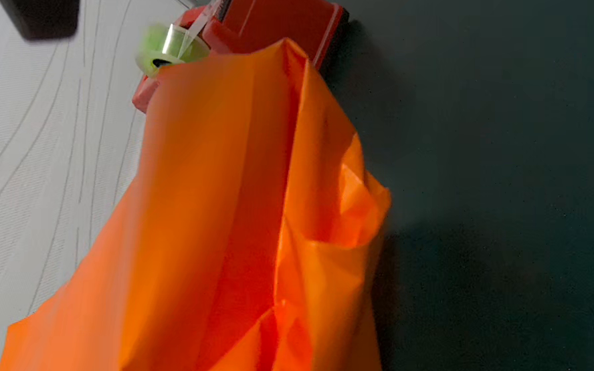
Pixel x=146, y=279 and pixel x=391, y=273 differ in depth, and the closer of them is pixel x=146, y=279.
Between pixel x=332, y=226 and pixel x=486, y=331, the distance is 1.8in.
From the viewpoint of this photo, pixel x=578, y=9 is 6.1in away.
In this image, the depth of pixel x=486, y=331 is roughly 4.8in.
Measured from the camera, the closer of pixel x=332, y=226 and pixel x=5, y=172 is pixel x=332, y=226.
